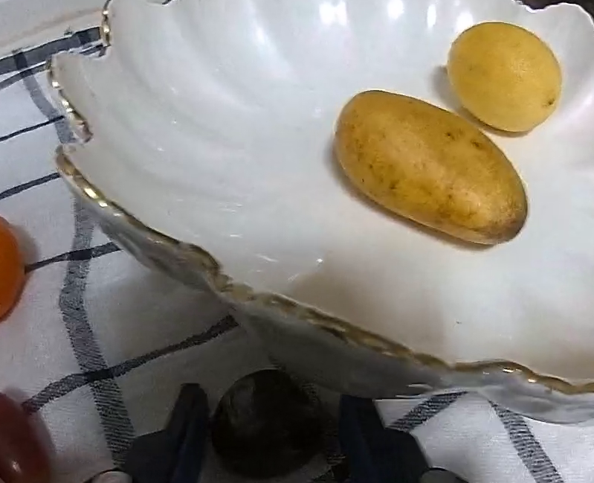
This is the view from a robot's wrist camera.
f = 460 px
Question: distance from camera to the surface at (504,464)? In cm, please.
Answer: 11.4 cm

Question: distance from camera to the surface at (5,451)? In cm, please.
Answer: 9.8 cm

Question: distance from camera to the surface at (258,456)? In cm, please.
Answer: 10.4 cm

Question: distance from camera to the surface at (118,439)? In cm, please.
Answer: 11.7 cm

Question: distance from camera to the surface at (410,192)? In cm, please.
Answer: 14.8 cm

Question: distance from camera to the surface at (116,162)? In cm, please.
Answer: 11.9 cm

